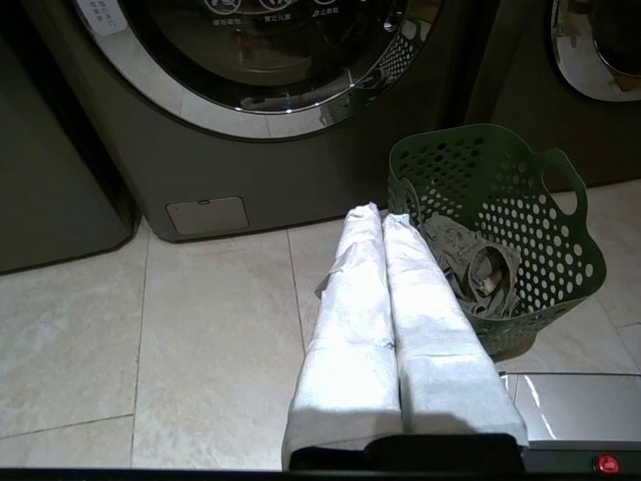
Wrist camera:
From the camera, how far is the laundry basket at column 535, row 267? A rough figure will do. 0.82 m
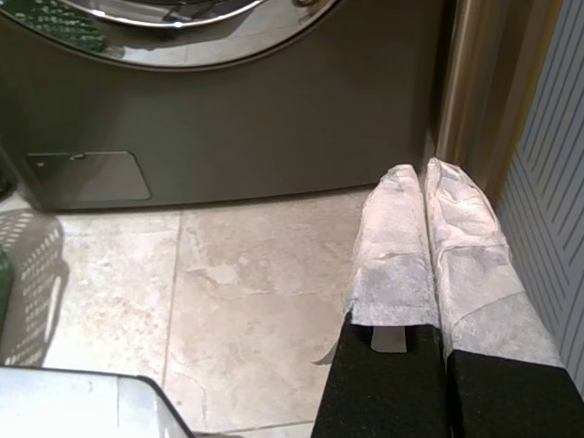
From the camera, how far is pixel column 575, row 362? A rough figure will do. 0.32 m
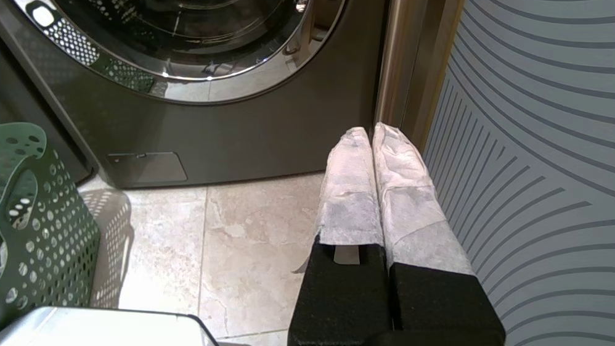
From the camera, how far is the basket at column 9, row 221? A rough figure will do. 0.64 m
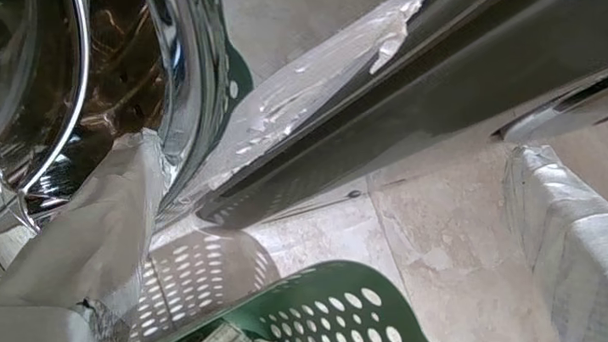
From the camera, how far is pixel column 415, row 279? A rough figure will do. 0.87 m
